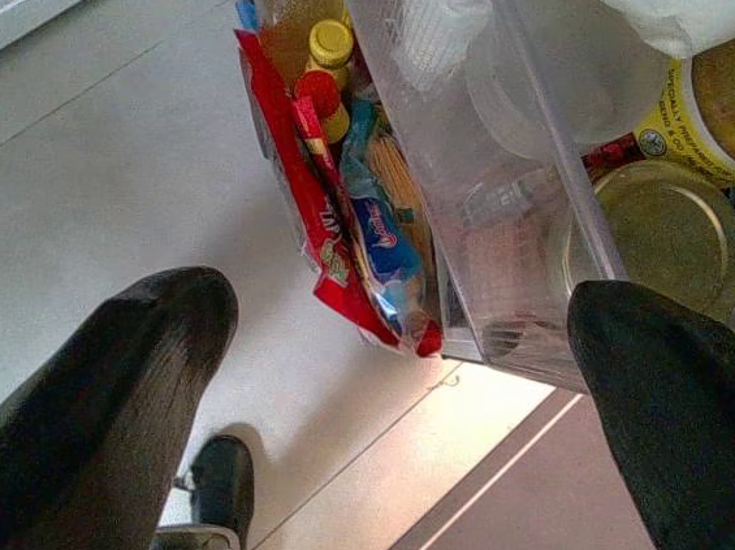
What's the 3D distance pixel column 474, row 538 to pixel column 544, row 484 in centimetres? Best guess: 11.5 cm.
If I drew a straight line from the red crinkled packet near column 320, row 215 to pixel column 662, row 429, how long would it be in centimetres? Around 33.1 cm.
